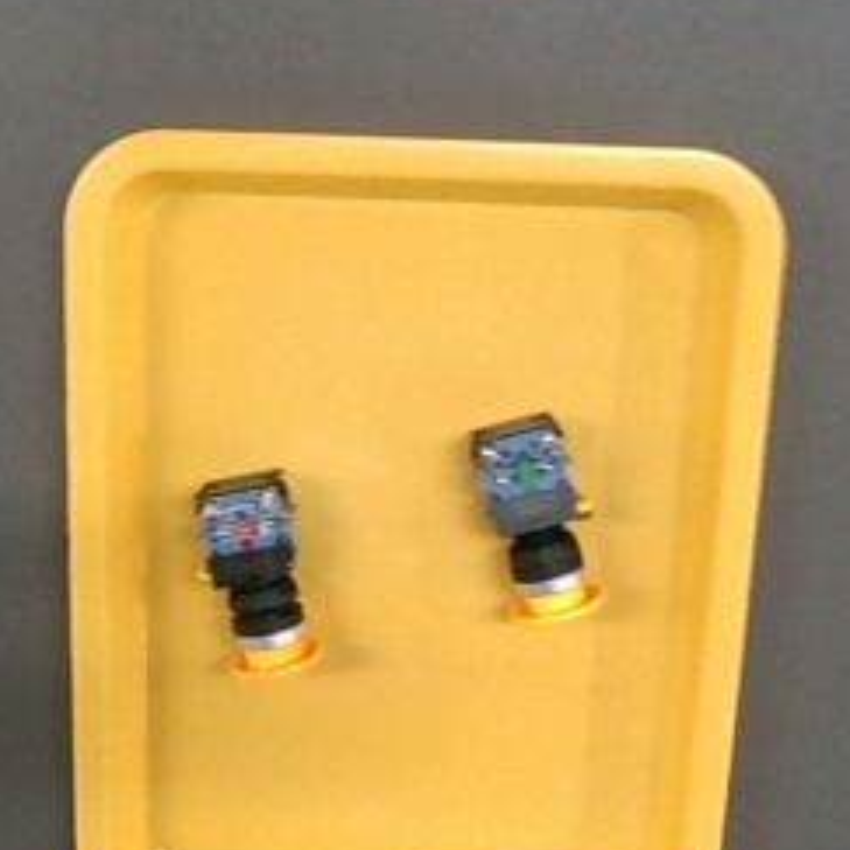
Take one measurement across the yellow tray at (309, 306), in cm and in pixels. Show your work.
Actual size ≈ 26.5 cm
Edges: (72, 533), (750, 560)
Apparent size = √((750 - 72)² + (560 - 533)²) = 679 px
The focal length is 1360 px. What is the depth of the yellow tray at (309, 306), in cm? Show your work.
Distance from the camera = focal length · actual size / apparent size = 1360 · 26.5 / 679 = 53.1 cm
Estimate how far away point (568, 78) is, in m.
0.509
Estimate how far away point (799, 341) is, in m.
0.529
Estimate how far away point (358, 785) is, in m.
0.580
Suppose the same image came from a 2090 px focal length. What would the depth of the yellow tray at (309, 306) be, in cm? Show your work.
Distance from the camera = focal length · actual size / apparent size = 2090 · 26.5 / 679 = 81.6 cm
